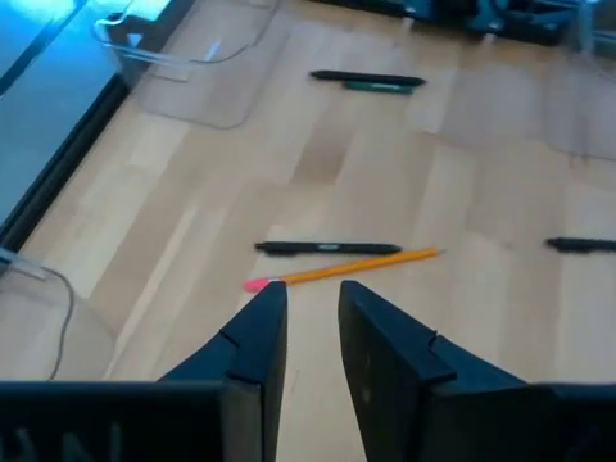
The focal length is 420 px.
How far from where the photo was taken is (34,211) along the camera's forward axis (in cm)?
42.1

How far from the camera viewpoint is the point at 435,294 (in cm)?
40.3

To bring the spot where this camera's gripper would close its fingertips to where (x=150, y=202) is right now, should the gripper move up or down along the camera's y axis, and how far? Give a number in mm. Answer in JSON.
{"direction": "up", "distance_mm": 52}

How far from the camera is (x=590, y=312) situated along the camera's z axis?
400 mm

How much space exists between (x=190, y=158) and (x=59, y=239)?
16.6 centimetres

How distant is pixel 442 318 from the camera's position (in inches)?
15.44

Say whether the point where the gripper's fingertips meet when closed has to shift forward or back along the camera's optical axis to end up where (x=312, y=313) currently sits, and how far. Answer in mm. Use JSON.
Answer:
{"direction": "forward", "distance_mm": 281}

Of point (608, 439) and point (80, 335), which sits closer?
point (608, 439)

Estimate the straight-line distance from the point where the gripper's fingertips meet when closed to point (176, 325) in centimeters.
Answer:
30.6

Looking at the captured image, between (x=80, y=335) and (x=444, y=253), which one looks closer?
(x=80, y=335)

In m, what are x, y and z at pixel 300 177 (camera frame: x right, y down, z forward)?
(-0.009, -0.059, 0.462)

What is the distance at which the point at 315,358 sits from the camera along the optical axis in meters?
0.371

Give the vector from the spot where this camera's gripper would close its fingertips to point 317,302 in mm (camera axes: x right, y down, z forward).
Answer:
(7, 47, 286)

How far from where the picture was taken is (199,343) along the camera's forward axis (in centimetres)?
37.4

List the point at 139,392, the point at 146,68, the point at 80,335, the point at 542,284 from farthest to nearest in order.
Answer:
the point at 146,68 → the point at 542,284 → the point at 80,335 → the point at 139,392

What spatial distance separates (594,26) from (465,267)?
38.1 cm

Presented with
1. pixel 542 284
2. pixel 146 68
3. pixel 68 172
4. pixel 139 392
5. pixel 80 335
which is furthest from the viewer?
pixel 146 68

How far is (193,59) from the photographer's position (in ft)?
1.783

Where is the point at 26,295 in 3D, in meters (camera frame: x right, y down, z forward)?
(-0.281, 0.065, 0.388)

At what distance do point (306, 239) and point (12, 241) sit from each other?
0.999 feet

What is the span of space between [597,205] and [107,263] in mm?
510

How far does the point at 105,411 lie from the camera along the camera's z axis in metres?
0.033

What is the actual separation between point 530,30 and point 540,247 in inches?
12.18

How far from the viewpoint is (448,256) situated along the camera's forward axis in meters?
0.422

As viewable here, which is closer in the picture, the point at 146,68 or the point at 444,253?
the point at 444,253

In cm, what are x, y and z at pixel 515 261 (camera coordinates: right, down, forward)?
(20.2, 3.0, 42.2)

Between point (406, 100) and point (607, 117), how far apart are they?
230mm
